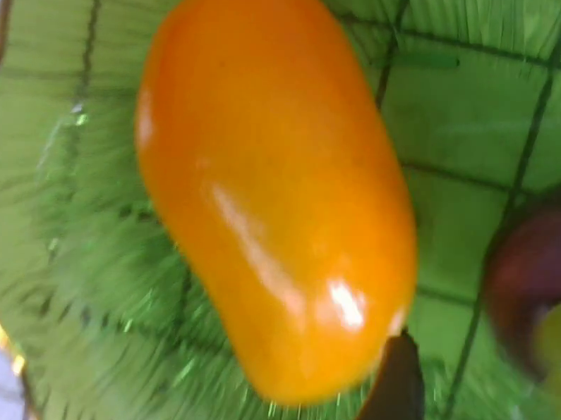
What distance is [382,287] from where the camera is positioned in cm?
16.2

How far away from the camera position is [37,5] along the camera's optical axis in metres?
0.22

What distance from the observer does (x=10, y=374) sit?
247 mm

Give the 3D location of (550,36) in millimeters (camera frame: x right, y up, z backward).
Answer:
(79, 51, -182)

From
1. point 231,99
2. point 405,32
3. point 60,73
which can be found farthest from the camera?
point 60,73

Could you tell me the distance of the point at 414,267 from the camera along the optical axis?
0.17 m

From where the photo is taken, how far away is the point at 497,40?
187mm

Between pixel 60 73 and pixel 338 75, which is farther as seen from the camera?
pixel 60 73

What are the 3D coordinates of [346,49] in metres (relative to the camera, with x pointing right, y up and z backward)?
(0.017, 0.042, -0.169)

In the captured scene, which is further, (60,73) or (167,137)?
(60,73)

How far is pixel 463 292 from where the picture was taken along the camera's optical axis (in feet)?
0.66

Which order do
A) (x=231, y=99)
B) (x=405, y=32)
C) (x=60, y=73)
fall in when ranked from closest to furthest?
(x=231, y=99) → (x=405, y=32) → (x=60, y=73)

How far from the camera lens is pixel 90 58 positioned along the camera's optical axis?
0.22 m

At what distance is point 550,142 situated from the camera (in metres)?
0.19

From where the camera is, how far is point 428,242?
20.0cm

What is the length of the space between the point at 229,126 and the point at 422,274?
0.275ft

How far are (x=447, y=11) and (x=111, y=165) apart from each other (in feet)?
0.39

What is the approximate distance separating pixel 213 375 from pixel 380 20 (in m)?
0.13

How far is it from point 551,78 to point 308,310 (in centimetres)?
10.1

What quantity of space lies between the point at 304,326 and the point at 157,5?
11.0 cm

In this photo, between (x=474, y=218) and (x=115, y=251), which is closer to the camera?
(x=474, y=218)

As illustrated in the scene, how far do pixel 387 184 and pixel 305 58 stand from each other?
0.124 ft

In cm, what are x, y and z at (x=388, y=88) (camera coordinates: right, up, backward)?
(3.3, 3.8, -19.8)
